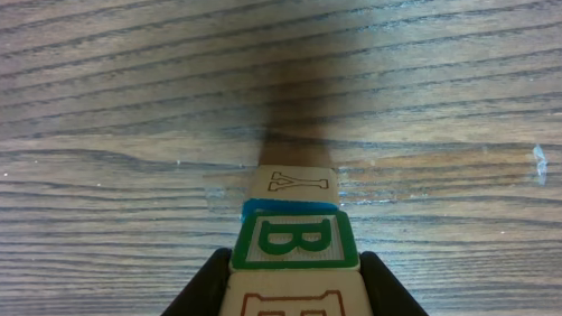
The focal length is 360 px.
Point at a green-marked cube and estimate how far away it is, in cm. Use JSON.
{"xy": [303, 240], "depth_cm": 9.2}
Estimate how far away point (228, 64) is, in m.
0.130
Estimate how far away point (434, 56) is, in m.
0.128
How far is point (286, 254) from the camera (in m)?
0.086
